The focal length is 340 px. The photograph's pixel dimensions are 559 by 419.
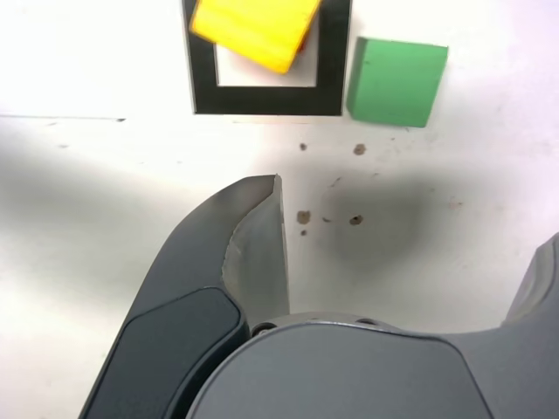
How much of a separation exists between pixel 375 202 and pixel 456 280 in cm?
10.2

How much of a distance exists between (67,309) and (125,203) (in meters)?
0.148

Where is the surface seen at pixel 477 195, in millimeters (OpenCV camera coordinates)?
(142, -10, 239)

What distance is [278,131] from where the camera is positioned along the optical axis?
0.228 metres

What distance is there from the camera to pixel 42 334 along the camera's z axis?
13.87 inches

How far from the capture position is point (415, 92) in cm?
17.2

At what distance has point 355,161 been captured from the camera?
23.4cm

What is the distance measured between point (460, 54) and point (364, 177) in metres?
0.092

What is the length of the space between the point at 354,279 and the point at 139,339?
0.781 feet

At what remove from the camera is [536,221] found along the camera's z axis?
9.64 inches

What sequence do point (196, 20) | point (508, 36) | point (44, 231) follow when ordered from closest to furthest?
point (196, 20)
point (508, 36)
point (44, 231)

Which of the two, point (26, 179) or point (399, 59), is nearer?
point (399, 59)

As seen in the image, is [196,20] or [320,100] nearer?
[196,20]

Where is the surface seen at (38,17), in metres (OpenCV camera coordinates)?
(-0.144, -0.117, 0.204)

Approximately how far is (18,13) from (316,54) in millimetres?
181

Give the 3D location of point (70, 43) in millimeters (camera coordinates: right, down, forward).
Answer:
(-129, -104, 210)

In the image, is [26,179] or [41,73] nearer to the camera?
[41,73]

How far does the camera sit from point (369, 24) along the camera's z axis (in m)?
0.193

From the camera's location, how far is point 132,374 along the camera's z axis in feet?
0.199

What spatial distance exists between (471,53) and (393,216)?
4.50 inches

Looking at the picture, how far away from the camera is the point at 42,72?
22.0 cm

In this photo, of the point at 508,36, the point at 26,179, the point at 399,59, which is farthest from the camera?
the point at 26,179

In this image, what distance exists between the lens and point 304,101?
217 millimetres
